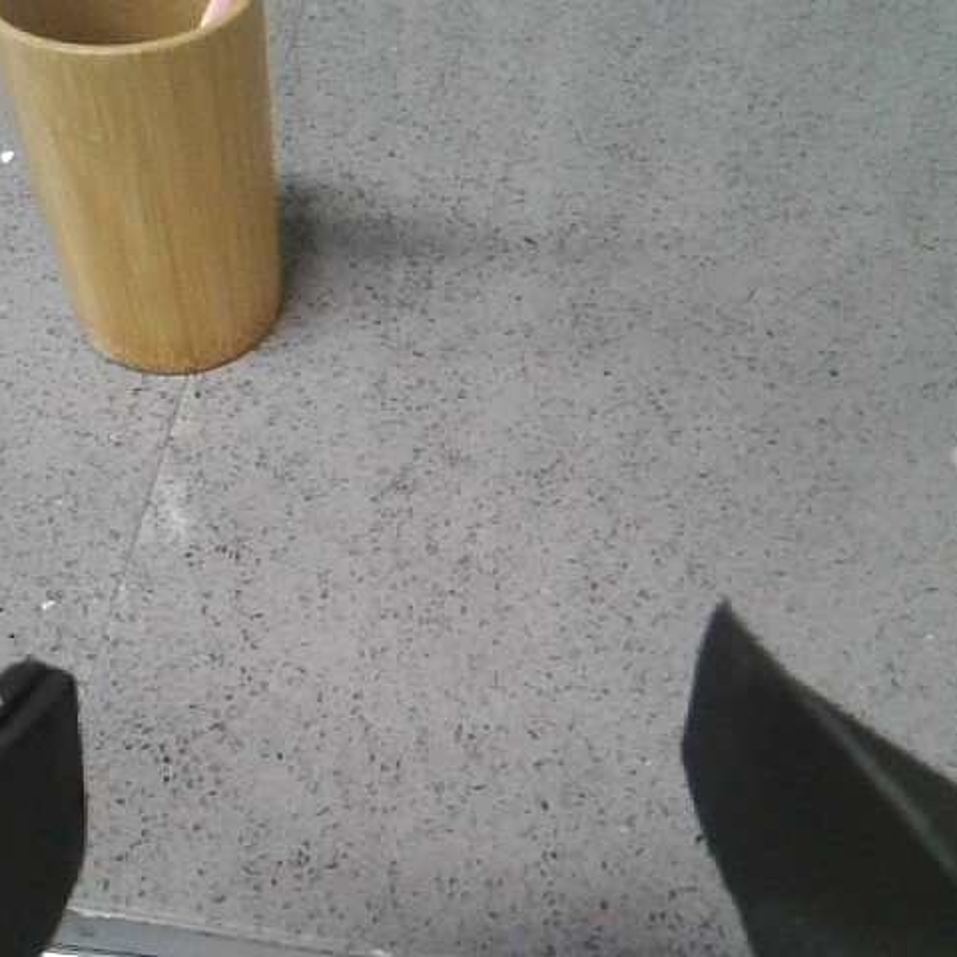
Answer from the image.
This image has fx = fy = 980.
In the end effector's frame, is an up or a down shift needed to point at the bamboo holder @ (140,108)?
up
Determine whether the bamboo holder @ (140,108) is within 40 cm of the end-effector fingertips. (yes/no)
yes
